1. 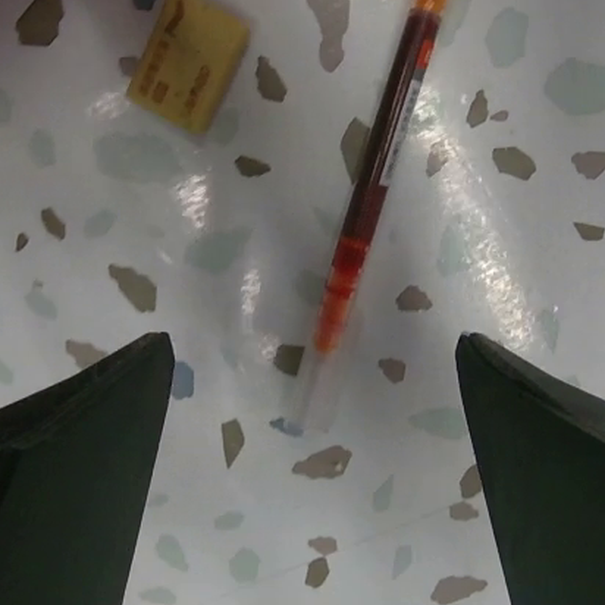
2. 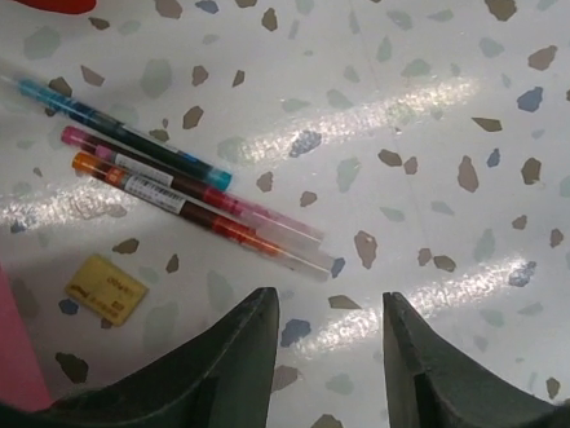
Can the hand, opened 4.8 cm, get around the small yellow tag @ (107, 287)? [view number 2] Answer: Yep.
